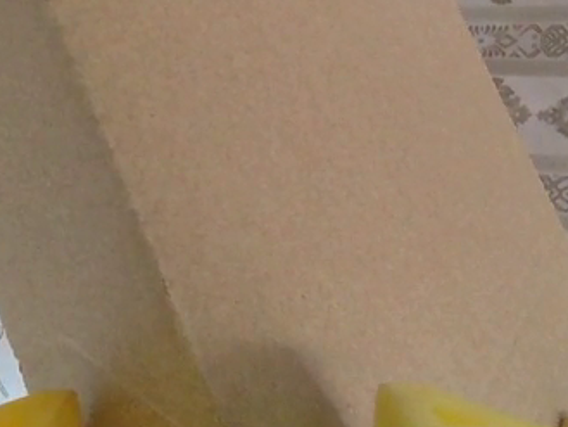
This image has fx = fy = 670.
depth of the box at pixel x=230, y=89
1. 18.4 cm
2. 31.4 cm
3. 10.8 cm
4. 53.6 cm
3.
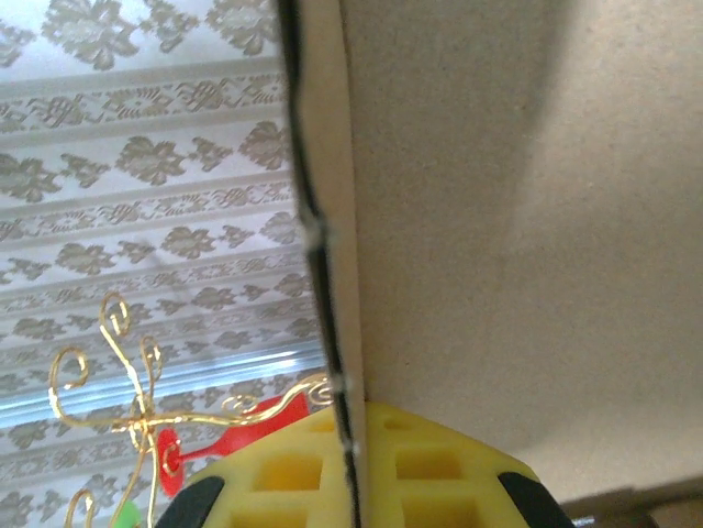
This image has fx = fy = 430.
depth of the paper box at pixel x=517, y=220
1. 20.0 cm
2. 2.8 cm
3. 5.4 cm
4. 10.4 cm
4.
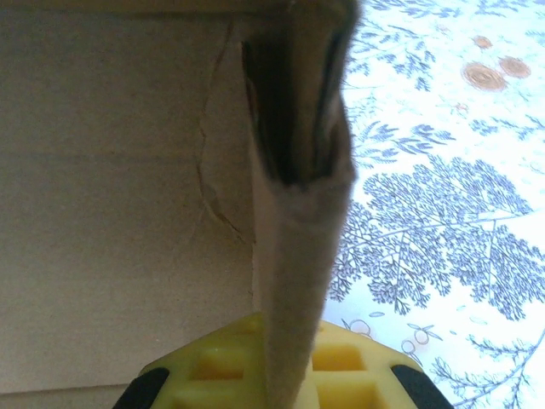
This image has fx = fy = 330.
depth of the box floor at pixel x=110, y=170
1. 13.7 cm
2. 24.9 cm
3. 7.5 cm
3.
